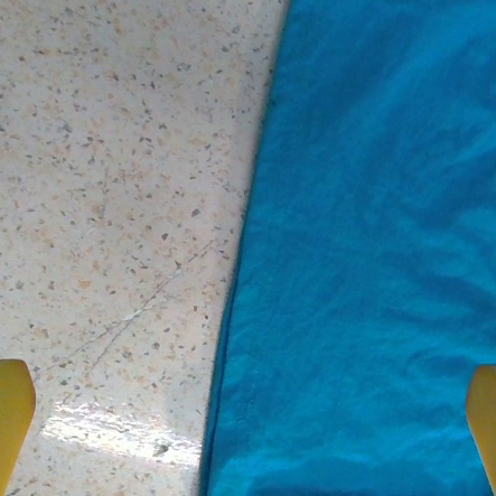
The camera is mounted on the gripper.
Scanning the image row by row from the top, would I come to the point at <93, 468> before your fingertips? no
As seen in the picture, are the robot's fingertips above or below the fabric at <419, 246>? below
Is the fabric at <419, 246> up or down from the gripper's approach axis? down
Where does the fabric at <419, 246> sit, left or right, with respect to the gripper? right
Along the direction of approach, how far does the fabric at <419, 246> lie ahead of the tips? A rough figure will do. approx. 15 cm
